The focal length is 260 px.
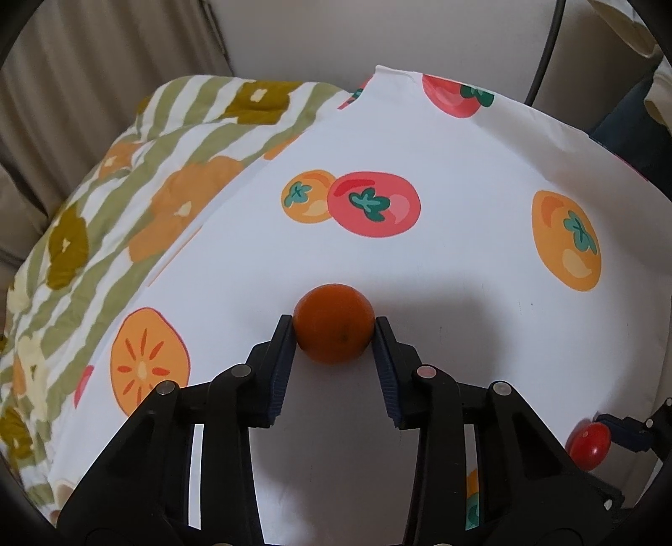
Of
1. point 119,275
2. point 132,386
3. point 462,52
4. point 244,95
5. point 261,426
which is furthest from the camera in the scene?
point 244,95

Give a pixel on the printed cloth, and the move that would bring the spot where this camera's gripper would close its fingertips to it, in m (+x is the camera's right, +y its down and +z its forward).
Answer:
(441, 252), offset (0.066, -0.038, 0.017)

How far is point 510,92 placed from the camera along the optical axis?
16.84 inches

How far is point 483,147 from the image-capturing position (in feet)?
0.62

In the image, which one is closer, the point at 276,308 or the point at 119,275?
the point at 276,308

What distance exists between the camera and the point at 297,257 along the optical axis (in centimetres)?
15.7

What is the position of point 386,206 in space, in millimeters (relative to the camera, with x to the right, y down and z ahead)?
(35, -34, 168)

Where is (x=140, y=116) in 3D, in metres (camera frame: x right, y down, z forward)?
(-0.705, -0.512, 0.636)

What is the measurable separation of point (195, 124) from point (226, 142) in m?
0.14

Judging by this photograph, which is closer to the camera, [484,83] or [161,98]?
[484,83]

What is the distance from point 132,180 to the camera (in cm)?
45.8

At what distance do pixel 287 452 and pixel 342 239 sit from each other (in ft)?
0.42

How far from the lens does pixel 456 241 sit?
15.0 centimetres

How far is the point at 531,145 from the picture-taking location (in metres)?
0.16

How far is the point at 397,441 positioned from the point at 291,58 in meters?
1.06

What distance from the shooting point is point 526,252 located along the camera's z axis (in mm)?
140

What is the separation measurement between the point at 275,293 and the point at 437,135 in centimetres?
18.8

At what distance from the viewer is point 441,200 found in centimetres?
16.6
